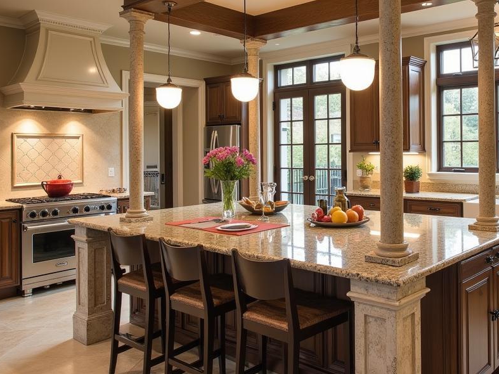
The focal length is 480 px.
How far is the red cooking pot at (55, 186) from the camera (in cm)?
508.6
